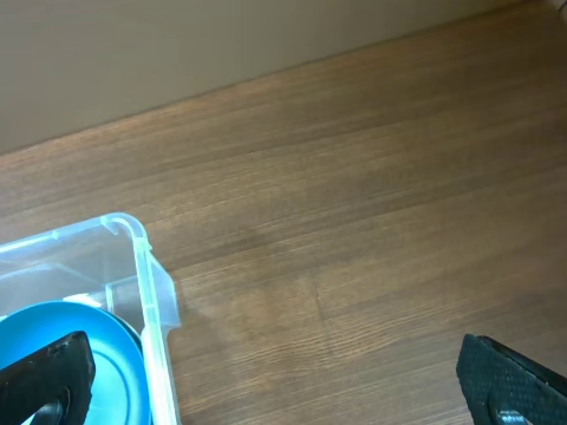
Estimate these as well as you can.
L/R of the container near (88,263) w.r.t. gripper: left
the container forward separation from the gripper tips along the gripper's pointing direction: 243 mm
sideways offset of the blue bowl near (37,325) from fingertips: 243 mm left
